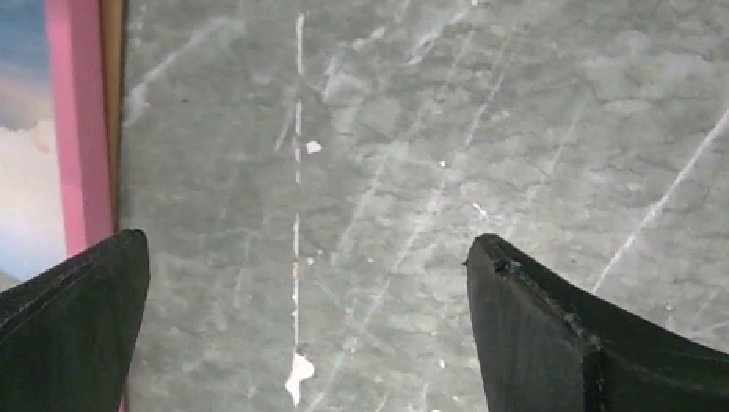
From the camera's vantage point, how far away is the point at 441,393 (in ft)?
1.090

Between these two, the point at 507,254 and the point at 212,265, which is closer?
the point at 507,254

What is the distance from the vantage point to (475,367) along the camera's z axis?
0.318 m

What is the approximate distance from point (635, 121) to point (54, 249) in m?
0.381

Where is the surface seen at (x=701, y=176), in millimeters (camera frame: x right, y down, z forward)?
(119, -11, 245)

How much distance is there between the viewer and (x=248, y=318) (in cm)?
38.6

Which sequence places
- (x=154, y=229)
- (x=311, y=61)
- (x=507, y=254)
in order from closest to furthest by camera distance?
1. (x=507, y=254)
2. (x=311, y=61)
3. (x=154, y=229)

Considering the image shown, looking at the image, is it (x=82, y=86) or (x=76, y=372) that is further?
(x=82, y=86)

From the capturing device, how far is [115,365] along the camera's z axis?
0.414ft

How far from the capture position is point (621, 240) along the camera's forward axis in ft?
0.873

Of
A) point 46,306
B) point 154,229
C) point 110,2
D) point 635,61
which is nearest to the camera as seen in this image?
point 46,306

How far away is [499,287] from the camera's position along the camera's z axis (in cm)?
12.2

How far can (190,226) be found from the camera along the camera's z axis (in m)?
0.388

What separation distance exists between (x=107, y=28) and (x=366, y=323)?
0.218 meters

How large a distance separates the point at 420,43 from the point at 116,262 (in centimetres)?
18.9

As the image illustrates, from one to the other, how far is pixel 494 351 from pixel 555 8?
16.7 cm

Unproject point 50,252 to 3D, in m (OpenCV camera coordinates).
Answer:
(-0.218, 0.033, 0.465)

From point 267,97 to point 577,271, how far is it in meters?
0.165

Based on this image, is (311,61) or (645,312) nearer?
(645,312)

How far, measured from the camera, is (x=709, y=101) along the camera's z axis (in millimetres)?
236

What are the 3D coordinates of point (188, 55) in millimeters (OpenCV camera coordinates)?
(-93, -79, 351)

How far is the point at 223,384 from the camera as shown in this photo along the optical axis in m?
0.416
